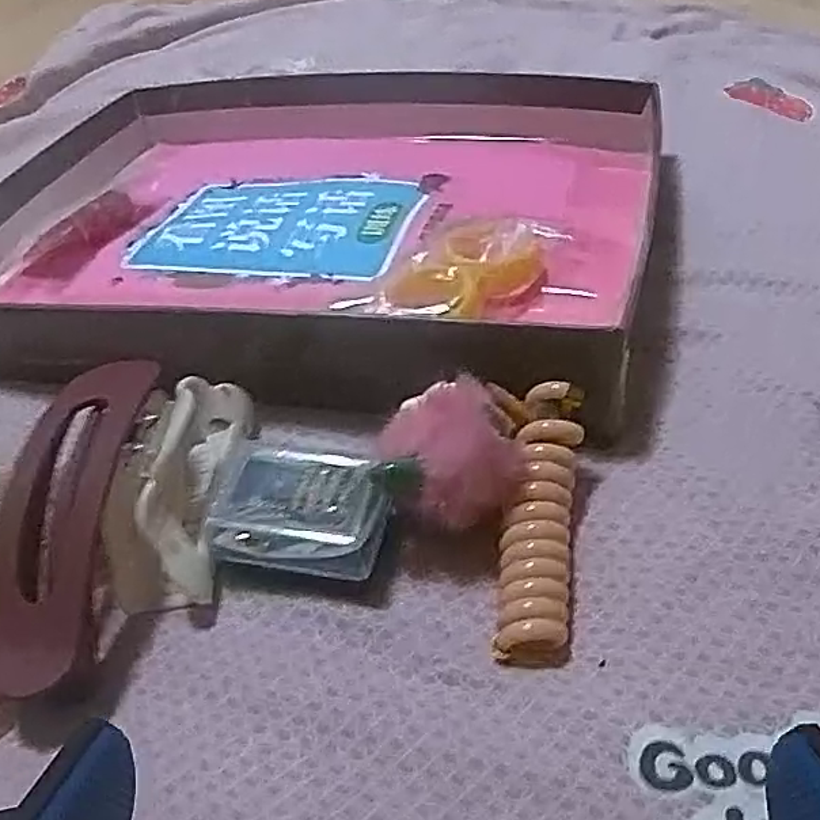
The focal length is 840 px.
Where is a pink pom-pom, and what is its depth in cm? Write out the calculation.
Location: (460, 452)
Opposite edges: (418, 396), (489, 518)
Size in the image = sqrt((489 - 418)^2 + (518 - 396)^2) = 141 px
Physical size ≈ 3.6 cm
Depth = focal length * physical size / size in the image = 840 * 3.6 / 141 = 21.4 cm
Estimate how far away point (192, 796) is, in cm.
17.7
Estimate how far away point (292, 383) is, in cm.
25.8
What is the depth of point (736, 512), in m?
0.219
